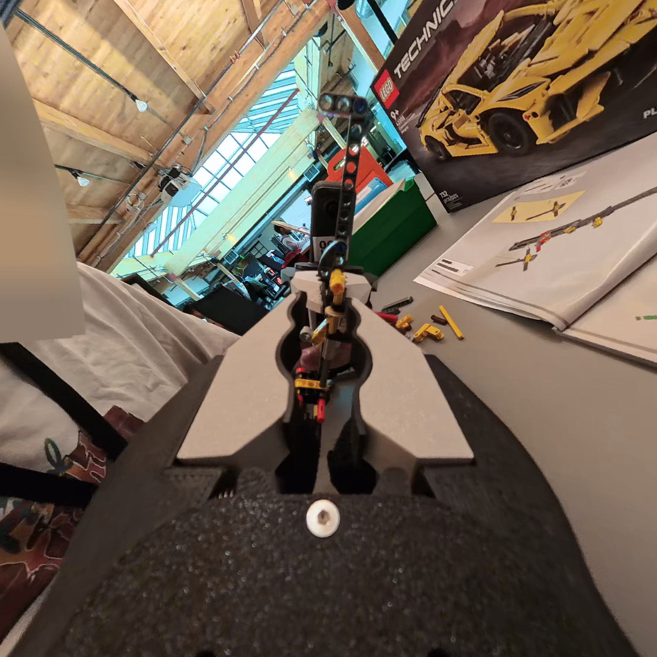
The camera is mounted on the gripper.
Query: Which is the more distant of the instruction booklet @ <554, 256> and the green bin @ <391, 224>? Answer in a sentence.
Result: The green bin lies farther out.
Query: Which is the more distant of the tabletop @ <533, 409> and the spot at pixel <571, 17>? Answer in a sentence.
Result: The spot at pixel <571, 17> lies farther out.
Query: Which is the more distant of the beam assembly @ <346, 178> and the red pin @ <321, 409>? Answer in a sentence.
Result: The red pin lies farther out.
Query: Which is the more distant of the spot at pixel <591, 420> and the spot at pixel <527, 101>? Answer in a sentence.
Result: The spot at pixel <527, 101> lies farther out.
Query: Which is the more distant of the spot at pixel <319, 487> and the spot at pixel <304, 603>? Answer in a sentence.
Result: The spot at pixel <319, 487> lies farther out.
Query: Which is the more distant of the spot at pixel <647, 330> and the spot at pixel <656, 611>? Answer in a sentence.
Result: The spot at pixel <647, 330> lies farther out.
